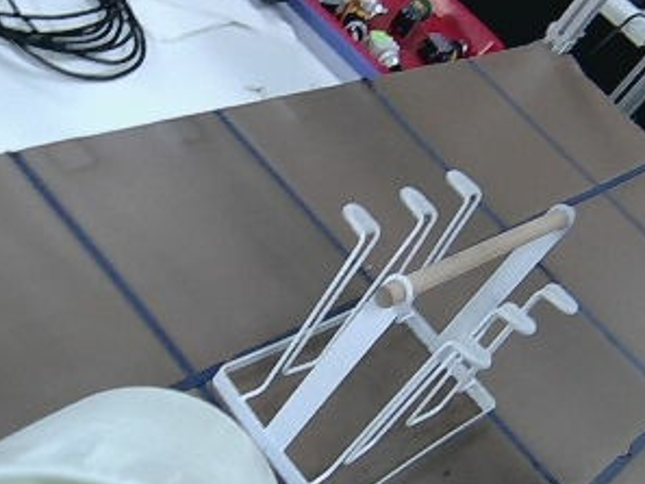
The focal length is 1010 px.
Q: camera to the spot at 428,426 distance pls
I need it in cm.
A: 81.0 cm
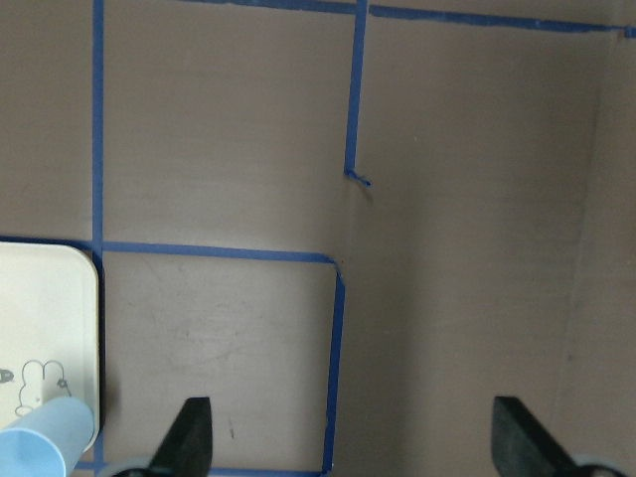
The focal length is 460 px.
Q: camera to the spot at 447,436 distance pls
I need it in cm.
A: 48.9 cm
